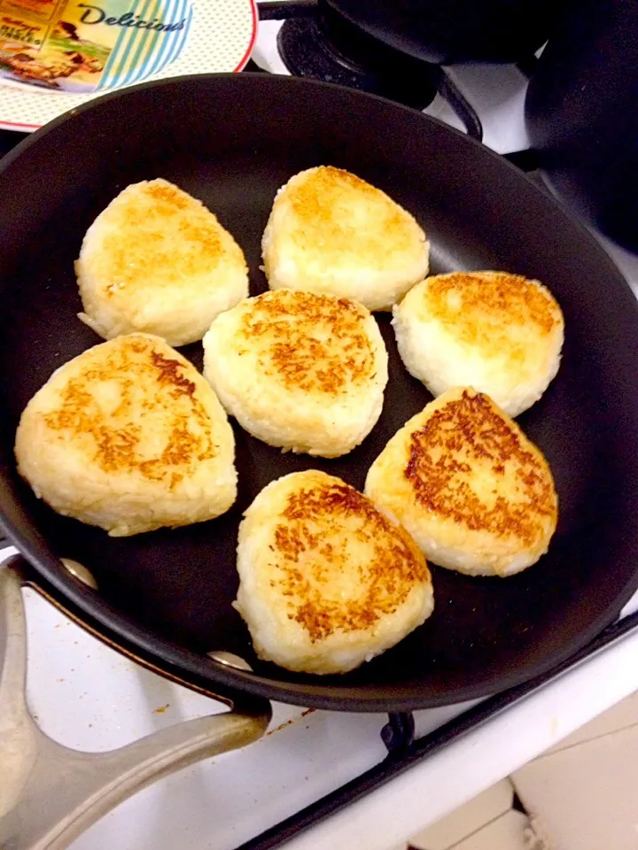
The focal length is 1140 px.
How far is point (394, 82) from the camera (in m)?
0.62
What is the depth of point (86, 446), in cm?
43.7
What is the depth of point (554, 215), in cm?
54.7
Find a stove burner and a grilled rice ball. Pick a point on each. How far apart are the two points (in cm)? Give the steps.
Stove burner: at (354, 59), depth ≈ 61.2 cm
Grilled rice ball: at (128, 440), depth ≈ 44.5 cm
Gap across the image ≈ 22.2 cm
Depth gap = 61.2 - 44.5 = 16.7 cm
Straight-line distance = sqrt(gap across the image^2 + depth gap^2) = sqrt(22.2^2 + 16.7^2) = 27.8 cm
